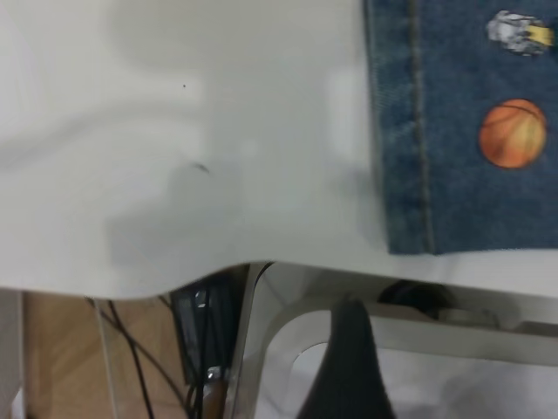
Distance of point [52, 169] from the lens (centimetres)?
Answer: 20.5 centimetres
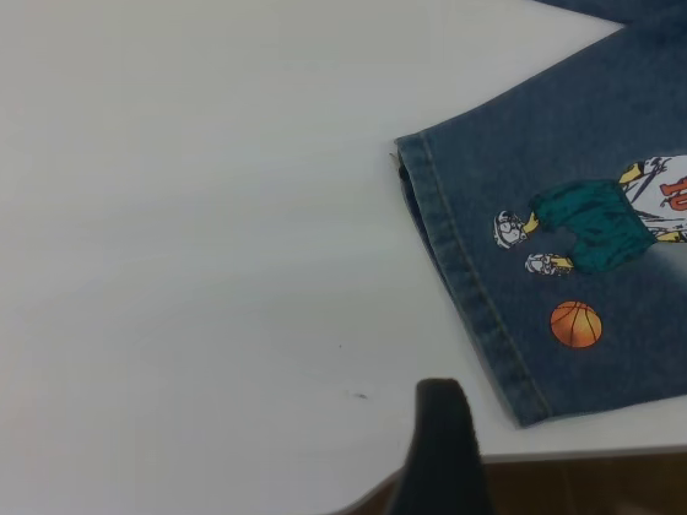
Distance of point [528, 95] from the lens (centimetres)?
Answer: 49.4 centimetres
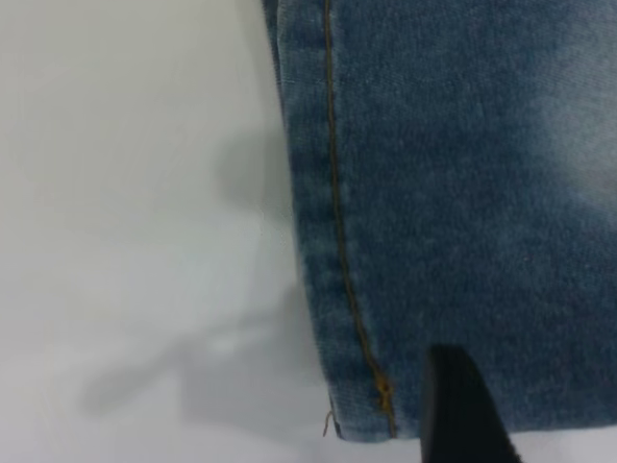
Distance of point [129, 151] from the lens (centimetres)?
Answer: 20.8 centimetres
